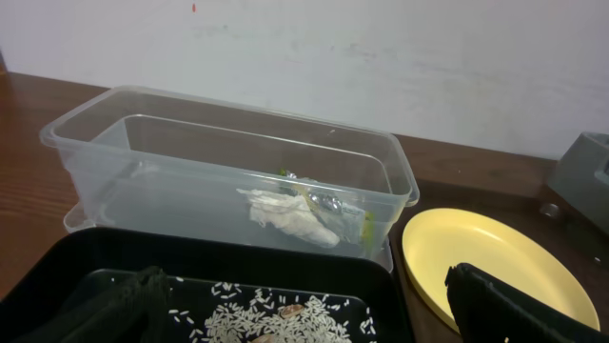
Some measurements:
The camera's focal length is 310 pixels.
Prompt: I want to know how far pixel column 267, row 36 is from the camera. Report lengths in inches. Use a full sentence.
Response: The distance from the camera to pixel column 267, row 36 is 20.9 inches.

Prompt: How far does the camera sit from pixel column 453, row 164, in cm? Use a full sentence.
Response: The range from the camera to pixel column 453, row 164 is 54.8 centimeters.

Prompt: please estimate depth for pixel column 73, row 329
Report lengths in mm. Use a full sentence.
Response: The distance between the lens and pixel column 73, row 329 is 61 millimeters.

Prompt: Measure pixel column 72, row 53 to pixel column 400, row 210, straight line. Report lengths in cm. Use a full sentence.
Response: distance from pixel column 72, row 53 to pixel column 400, row 210 is roughly 63.1 centimeters

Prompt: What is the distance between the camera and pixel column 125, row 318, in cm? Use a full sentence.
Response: The camera is separated from pixel column 125, row 318 by 7.6 centimeters.

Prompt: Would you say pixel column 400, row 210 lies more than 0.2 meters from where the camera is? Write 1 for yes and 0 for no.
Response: 1

